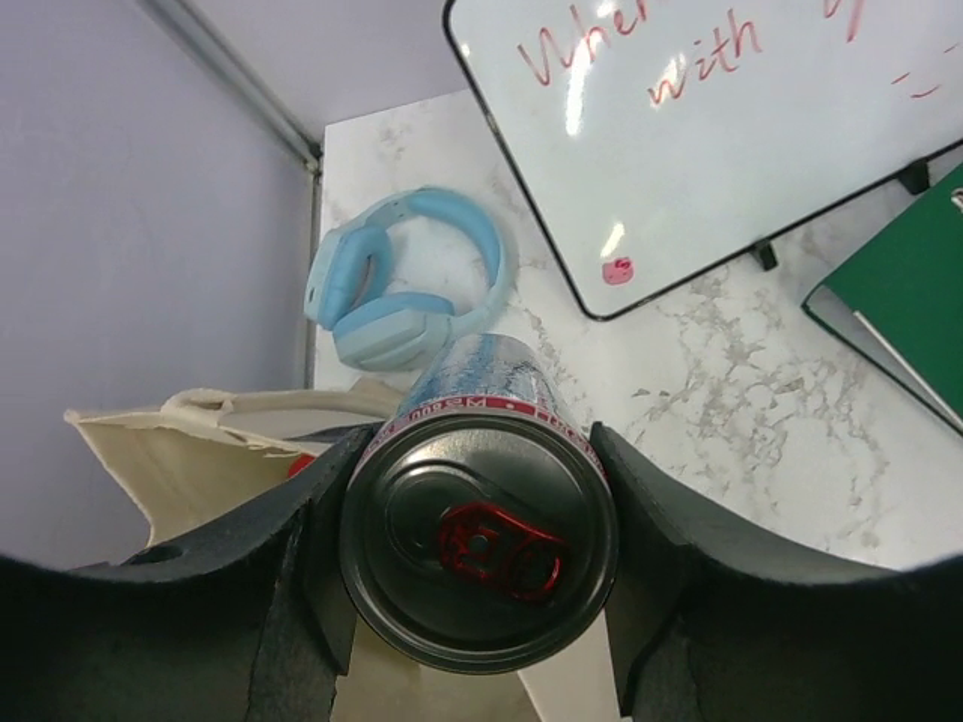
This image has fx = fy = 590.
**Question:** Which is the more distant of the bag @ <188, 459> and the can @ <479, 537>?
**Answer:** bag

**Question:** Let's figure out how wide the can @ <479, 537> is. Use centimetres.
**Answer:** 5.2

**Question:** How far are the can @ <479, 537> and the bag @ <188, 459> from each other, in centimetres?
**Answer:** 30.3

